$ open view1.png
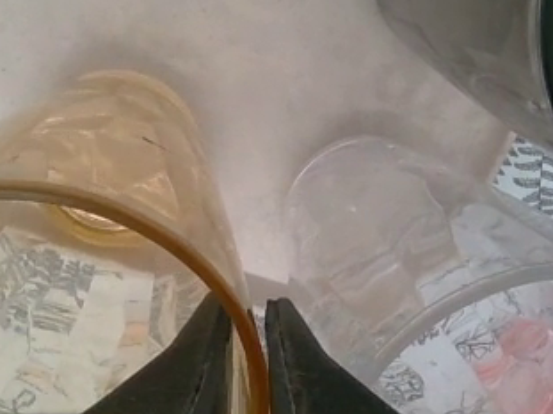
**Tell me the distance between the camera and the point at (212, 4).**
Somewhere near 0.234 m.

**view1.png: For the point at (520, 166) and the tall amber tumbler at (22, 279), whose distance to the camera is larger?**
The point at (520, 166), I'd say.

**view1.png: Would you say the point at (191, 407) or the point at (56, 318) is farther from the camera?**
The more distant is the point at (56, 318).

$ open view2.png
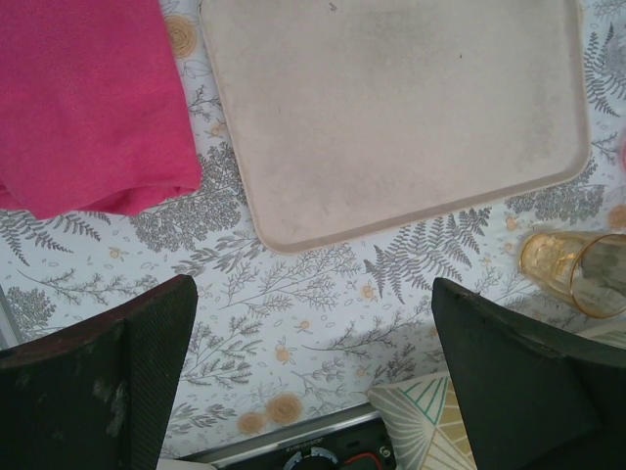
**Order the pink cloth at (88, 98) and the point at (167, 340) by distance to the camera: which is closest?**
the point at (167, 340)

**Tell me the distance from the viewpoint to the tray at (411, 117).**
The depth is 0.399 m.

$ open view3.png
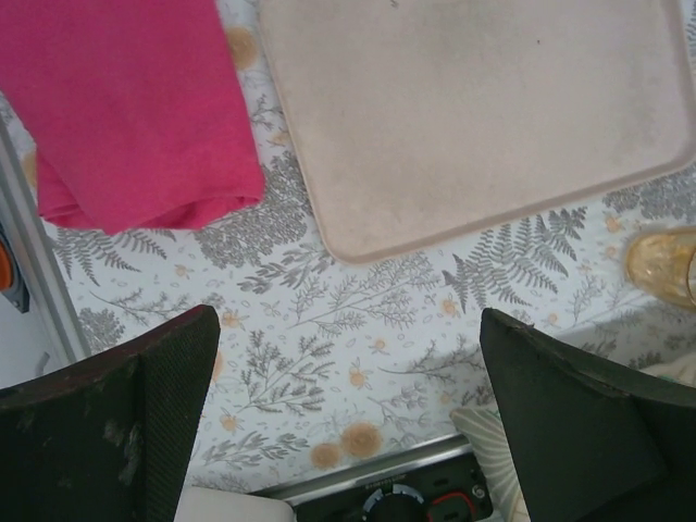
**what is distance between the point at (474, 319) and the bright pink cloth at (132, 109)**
Estimated: 0.367 m.

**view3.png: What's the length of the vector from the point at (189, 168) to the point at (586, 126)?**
I get 0.375 m.

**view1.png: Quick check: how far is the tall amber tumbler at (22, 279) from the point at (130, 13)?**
0.095 m

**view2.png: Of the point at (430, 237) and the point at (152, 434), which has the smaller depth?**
The point at (152, 434), by the look of it.

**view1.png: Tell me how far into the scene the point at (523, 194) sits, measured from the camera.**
Close to 0.278 m.

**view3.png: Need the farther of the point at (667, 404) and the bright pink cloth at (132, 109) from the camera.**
The bright pink cloth at (132, 109) sits farther back.

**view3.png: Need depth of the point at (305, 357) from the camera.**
It's about 0.430 m away.

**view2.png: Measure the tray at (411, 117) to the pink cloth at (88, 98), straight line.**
Around 0.302 m.

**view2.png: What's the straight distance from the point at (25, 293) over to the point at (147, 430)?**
It's about 0.362 m.

